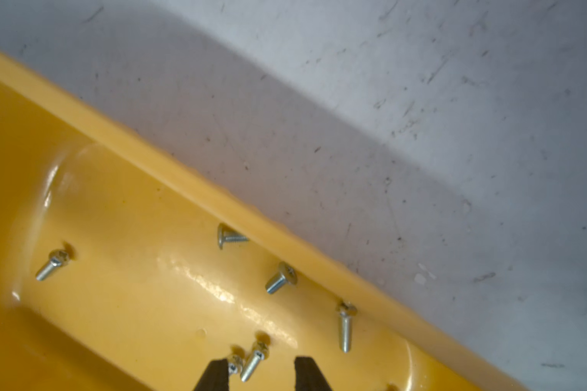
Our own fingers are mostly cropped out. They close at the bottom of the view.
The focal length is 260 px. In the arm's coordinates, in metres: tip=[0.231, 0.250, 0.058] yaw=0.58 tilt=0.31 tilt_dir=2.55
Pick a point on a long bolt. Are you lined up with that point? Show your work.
Long bolt: at (259, 353)
Spot straight below the gripper: (271, 312)
Gap right in the picture ~ -0.006 m
Gap up in the picture ~ -0.021 m
Picture right, in the arm's axes = (cos(yaw), sin(yaw)) = (cos(0.58), sin(0.58)) = (0.836, 0.548)
Picture up, in the arm's axes = (-sin(yaw), cos(yaw)) = (-0.548, 0.836)
Move = gap right * picture right + gap up * picture up = -0.006 * (0.836, 0.548) + (-0.021) * (-0.548, 0.836) = (0.006, -0.021) m
Goal = tip + move = (0.231, 0.250) + (0.006, -0.021) = (0.237, 0.229) m
Length of the move = sqrt(0.006**2 + (-0.021)**2) = 0.022 m
Lined up (within 0.02 m)? 0.022 >= 0.02, so no
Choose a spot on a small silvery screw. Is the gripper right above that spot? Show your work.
Small silvery screw: at (346, 322)
Spot straight below the gripper: (271, 312)
Gap right in the picture ~ 0.039 m
Gap up in the picture ~ -0.001 m
Picture right, in the arm's axes = (cos(yaw), sin(yaw)) = (cos(0.58), sin(0.58)) = (0.836, 0.548)
Picture up, in the arm's axes = (-sin(yaw), cos(yaw)) = (-0.548, 0.836)
Move = gap right * picture right + gap up * picture up = 0.039 * (0.836, 0.548) + (-0.001) * (-0.548, 0.836) = (0.033, 0.021) m
Goal = tip + move = (0.231, 0.250) + (0.033, 0.021) = (0.264, 0.271) m
Length of the move = sqrt(0.033**2 + 0.021**2) = 0.039 m
Lined up (within 0.02 m)? 0.039 >= 0.02, so no
